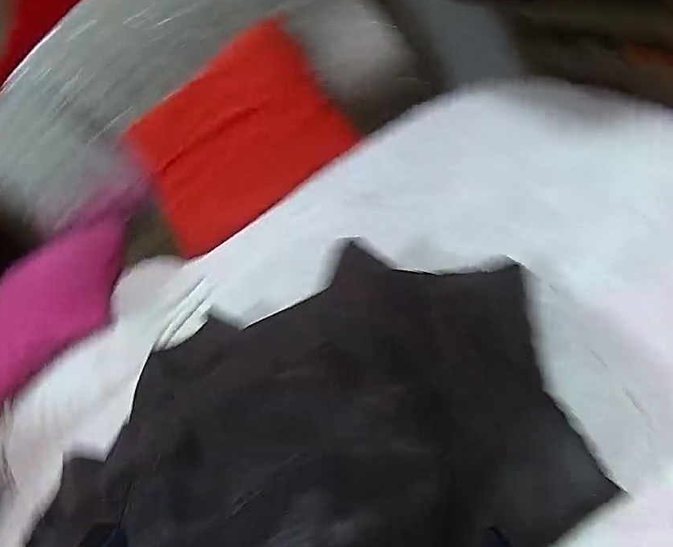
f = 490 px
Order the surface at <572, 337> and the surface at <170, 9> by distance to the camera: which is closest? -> The surface at <572, 337>.
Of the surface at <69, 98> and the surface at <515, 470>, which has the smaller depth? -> The surface at <515, 470>.
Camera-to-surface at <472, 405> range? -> 0.227 m.
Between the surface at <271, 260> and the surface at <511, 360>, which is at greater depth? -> The surface at <271, 260>.
